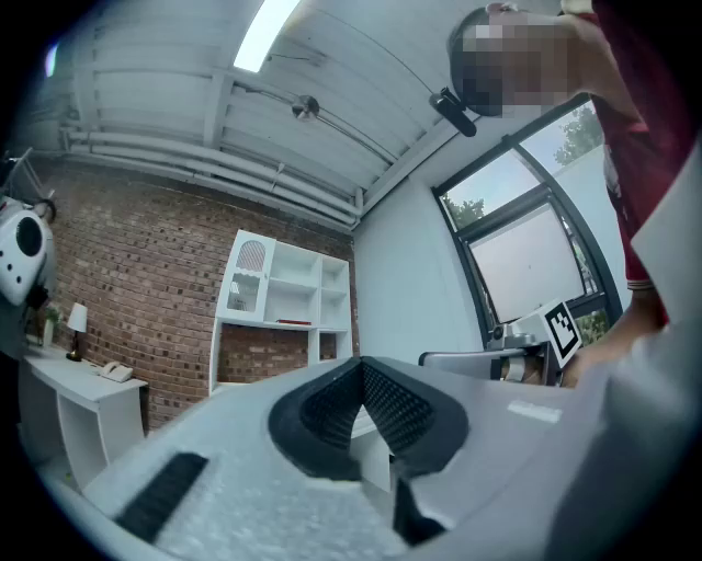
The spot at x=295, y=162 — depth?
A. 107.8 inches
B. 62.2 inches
B
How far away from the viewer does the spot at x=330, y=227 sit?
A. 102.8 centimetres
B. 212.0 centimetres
B
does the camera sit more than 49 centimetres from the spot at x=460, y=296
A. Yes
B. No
A
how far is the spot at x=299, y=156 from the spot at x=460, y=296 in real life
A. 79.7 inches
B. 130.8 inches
A
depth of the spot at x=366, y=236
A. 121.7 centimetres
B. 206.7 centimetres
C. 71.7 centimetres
B
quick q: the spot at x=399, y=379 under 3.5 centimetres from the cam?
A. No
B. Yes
A
